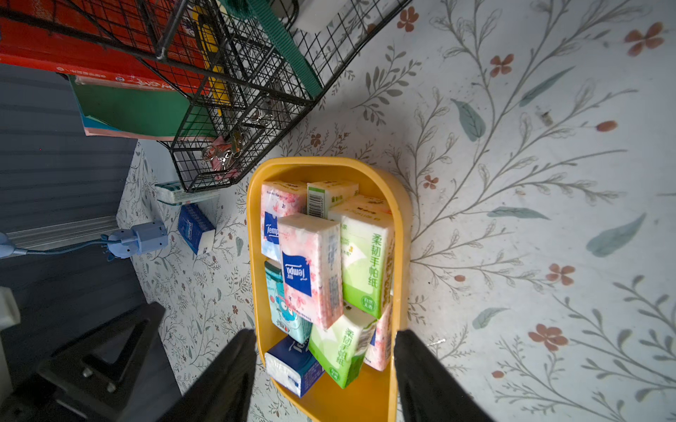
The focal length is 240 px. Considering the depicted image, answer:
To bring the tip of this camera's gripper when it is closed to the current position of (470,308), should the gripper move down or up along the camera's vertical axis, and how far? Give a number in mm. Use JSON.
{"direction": "down", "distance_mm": 32}

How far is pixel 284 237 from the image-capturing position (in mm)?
196

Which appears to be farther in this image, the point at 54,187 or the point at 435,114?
the point at 54,187

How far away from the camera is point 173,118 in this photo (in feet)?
1.054

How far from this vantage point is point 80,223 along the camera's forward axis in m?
0.721

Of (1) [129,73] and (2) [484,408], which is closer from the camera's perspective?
(2) [484,408]

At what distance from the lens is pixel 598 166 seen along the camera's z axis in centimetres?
14.9

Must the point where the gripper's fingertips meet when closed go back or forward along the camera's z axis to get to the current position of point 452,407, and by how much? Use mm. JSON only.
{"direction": "back", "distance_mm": 35}

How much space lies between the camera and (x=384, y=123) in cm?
22.3

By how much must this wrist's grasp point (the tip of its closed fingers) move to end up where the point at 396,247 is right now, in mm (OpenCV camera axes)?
(47, -24, 67)

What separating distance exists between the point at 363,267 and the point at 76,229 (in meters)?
0.944

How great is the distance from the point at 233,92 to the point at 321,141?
157mm

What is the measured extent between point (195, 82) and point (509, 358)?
1.444 feet

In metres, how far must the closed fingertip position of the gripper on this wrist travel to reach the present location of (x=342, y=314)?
0.117

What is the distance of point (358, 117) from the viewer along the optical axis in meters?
0.238

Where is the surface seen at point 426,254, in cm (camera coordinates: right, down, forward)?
(9.2, 4.2, 22.0)

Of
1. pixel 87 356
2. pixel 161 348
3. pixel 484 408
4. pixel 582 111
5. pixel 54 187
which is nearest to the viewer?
pixel 582 111

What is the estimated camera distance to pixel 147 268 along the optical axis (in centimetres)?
68.8

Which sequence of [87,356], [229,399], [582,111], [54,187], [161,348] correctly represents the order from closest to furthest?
[229,399]
[582,111]
[87,356]
[54,187]
[161,348]

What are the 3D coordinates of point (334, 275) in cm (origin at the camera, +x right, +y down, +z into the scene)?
(0.6, 5.1, 18.9)

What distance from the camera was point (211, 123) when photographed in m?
0.368

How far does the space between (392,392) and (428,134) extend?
19.3 cm

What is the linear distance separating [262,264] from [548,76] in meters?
0.285

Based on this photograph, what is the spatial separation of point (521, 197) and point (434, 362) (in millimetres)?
155

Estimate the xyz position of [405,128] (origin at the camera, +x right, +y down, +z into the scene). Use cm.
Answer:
(7.0, -6.6, 21.3)

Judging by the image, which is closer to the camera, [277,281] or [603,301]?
[603,301]

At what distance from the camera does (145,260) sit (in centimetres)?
68.8
